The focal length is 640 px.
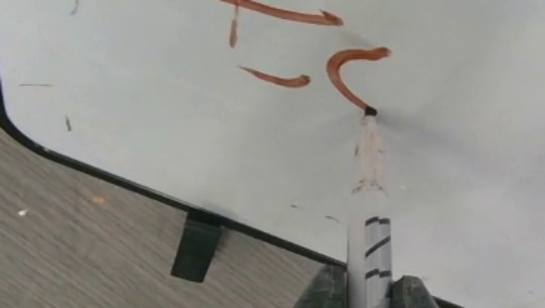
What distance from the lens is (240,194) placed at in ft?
0.732

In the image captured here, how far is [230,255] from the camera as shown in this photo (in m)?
0.274

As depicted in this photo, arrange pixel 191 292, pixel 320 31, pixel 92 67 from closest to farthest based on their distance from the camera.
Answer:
pixel 320 31 → pixel 92 67 → pixel 191 292

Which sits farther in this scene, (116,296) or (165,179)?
(116,296)

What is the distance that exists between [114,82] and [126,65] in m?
0.010

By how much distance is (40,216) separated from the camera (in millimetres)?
274

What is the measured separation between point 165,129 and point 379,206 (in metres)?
0.085

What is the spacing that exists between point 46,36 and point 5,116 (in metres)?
0.054

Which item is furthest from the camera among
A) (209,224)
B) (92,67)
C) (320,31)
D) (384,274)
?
(209,224)

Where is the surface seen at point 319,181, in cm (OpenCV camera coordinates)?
(1.5, 0.9, 20.4)

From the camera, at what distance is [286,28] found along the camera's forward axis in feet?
0.522

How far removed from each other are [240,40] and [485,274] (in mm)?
121

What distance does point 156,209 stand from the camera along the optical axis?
27.3cm

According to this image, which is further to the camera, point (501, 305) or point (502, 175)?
point (501, 305)

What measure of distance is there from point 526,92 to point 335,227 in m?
0.093

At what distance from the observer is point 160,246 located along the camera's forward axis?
0.900 feet

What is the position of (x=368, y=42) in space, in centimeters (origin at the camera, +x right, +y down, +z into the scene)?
(2.3, -2.7, 15.4)

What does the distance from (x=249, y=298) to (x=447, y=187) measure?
121 millimetres

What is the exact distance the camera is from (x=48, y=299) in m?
0.277

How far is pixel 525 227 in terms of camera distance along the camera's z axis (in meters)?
0.191

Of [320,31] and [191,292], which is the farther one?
[191,292]

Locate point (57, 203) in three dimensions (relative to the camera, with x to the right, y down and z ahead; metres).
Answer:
(-0.084, 0.021, 0.273)

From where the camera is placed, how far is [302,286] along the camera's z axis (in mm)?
276
